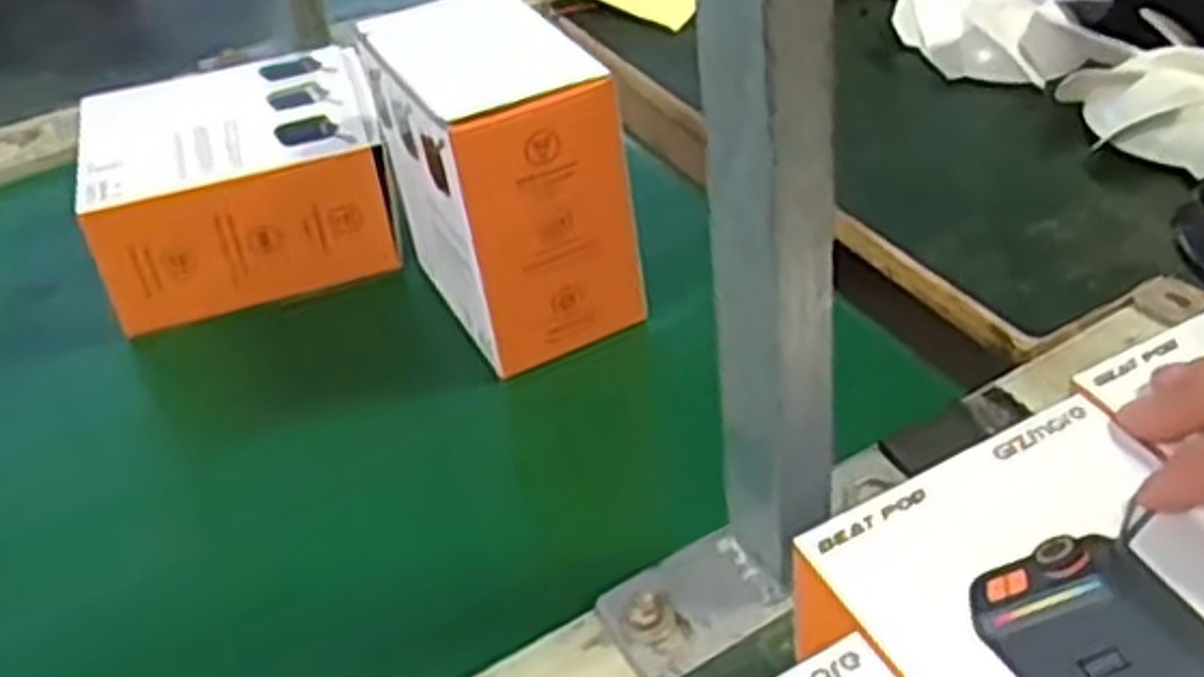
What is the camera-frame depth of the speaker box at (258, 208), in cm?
54.8
